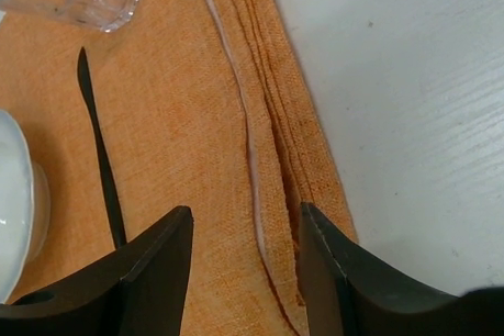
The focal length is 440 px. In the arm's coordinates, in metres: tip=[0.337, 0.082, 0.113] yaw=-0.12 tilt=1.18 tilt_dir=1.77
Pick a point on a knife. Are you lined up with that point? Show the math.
Knife: pixel (102, 155)
Going straight down, the gripper lands at: (356, 222)
Error right in the picture ≈ -0.199 m
Error up in the picture ≈ 0.059 m
Picture right, in the arm's axes = (cos(yaw), sin(yaw)) = (cos(-0.12), sin(-0.12)) = (0.993, -0.120)
Picture up, in the arm's axes = (-sin(yaw), cos(yaw)) = (0.120, 0.993)
Move = error right × picture right + error up × picture up = -0.199 × (0.993, -0.120) + 0.059 × (0.120, 0.993) = (-0.191, 0.082) m
Goal = tip + move = (0.337, 0.082) + (-0.191, 0.082) = (0.146, 0.164) m
Length of the move = √((-0.191)² + 0.082²) = 0.208 m
Lined up (within 0.02 m)? 0.208 ≥ 0.02, so no
